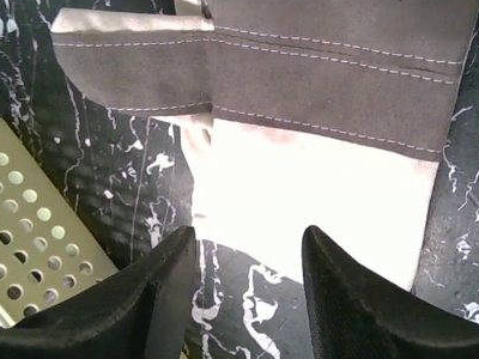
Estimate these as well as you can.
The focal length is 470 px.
- What side-to-side motion aligns the claw with the glove? (Unit: centimetres)
- Right 2.4cm.
- How far away along the pointing direction is the glove from the gripper fingertips? (Unit: centimetres)
- About 8.6cm.
